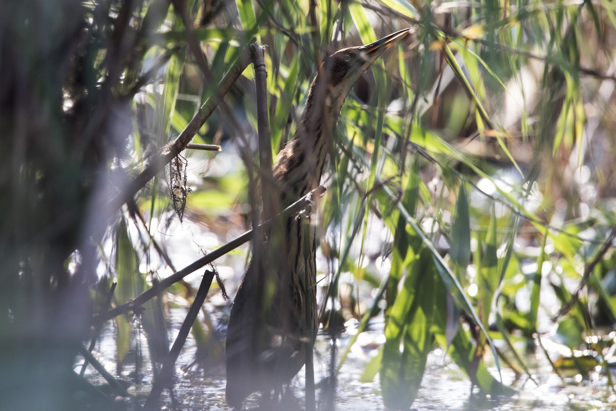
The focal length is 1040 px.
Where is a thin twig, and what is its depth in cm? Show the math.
Position in the image: (206, 259)
Opposite edges: (93, 322), (324, 189)
Apparent size = √((324 − 93)² + (322 − 189)²) = 267 px
True size ≈ 23.8 cm
Distance = focal length × true size ÷ apparent size = 1040 × 23.8 ÷ 267 = 92.7 cm
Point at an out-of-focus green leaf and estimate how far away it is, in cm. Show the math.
Position in the image: (125, 286)
Opposite edges: (120, 368), (122, 219)
Apparent size = √((122 − 120)² + (368 − 219)²) = 149 px
True size ≈ 14.7 cm
Distance = focal length × true size ÷ apparent size = 1040 × 14.7 ÷ 149 = 102.6 cm
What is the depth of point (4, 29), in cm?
87.6
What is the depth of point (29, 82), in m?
0.887
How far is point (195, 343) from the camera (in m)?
1.118
